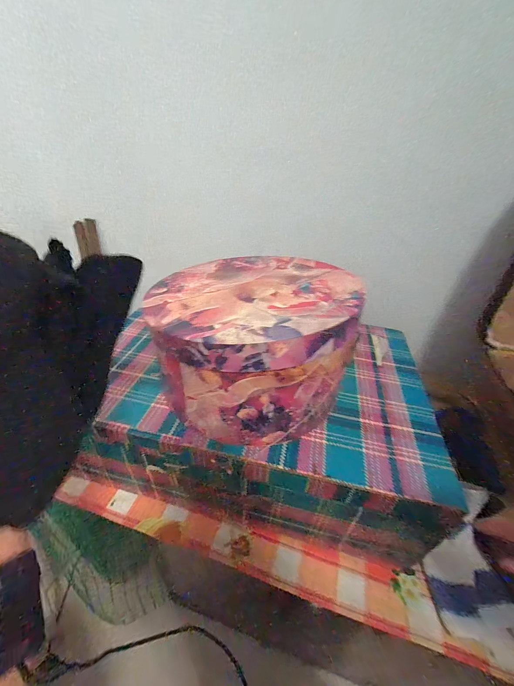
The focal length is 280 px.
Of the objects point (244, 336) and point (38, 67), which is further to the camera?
point (38, 67)

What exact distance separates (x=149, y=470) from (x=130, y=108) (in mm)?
919

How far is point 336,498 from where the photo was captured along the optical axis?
0.382 meters

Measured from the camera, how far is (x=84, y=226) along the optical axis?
2.834 ft

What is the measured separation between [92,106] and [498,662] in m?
1.346

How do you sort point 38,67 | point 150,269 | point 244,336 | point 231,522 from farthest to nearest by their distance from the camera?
point 150,269 → point 38,67 → point 231,522 → point 244,336

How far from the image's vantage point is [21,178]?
74.3 centimetres

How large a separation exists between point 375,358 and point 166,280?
434 mm

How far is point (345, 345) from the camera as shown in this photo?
13.97 inches

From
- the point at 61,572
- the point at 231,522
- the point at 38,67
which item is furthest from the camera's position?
the point at 38,67

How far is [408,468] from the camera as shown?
38.1cm

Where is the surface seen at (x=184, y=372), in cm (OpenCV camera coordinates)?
(-9.1, 3.7, 35.1)

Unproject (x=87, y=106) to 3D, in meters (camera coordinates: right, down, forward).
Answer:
(-0.447, -0.624, 0.741)

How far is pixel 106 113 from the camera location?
2.496ft

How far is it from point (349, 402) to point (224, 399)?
0.766 ft

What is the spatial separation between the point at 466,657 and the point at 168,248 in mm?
1098

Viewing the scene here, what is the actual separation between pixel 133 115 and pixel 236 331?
2.720 ft

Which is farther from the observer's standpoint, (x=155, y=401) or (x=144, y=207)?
(x=144, y=207)

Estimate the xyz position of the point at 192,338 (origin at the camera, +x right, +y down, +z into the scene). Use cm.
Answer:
(-7.0, -0.5, 30.6)

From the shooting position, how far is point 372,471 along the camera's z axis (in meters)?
0.375

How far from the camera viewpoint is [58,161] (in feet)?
2.524

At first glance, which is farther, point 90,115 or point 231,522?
point 90,115

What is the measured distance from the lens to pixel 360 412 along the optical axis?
0.457 m
